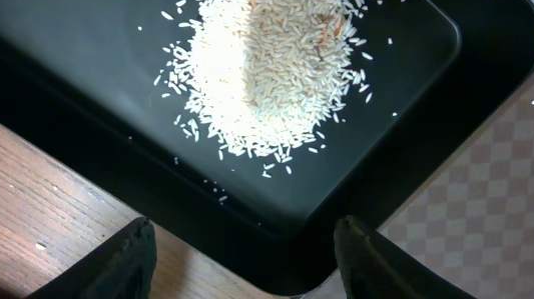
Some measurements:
pointing line of jaws within 5 centimeters of the black tray at <36, 48>
(A) No (B) Yes
(A)
how much further forward from the jaw tips to the black tray at <36, 48>
(A) 11.0 centimeters (B) 52.1 centimeters (C) 23.9 centimeters
(A)
